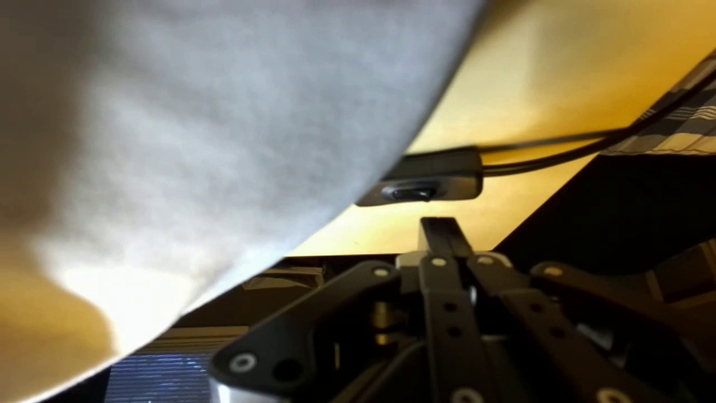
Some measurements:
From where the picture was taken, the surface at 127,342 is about 8.9 centimetres away.
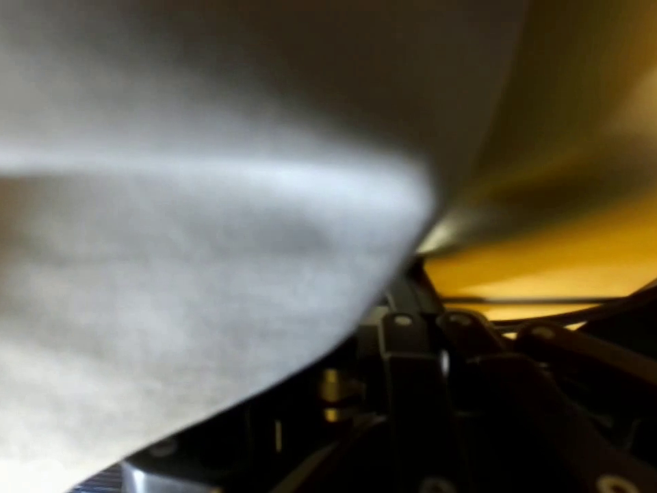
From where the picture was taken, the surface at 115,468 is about 7.6 centimetres away.
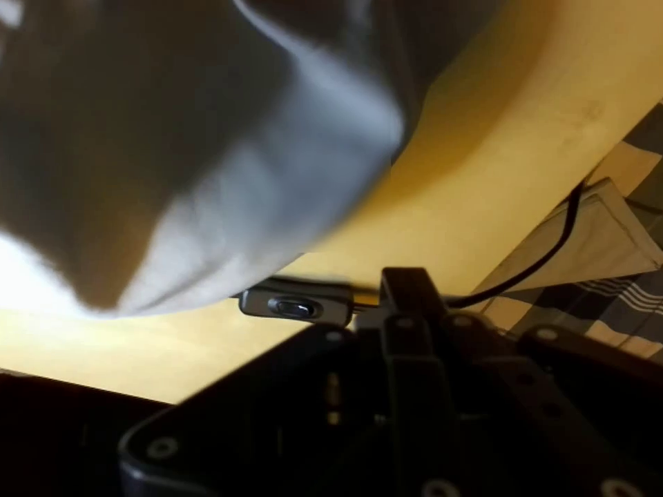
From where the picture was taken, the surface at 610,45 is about 19.6 centimetres away.
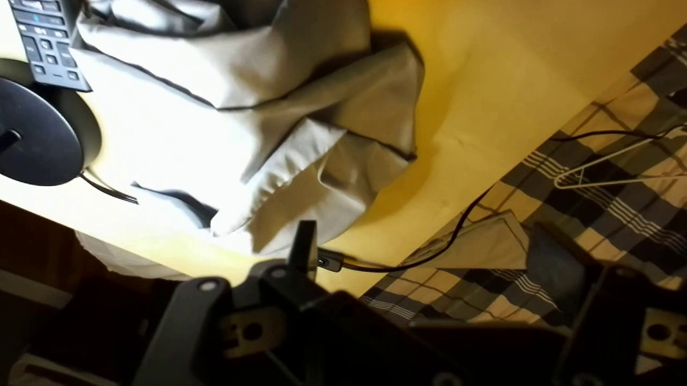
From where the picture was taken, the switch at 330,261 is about 46.7 centimetres away.
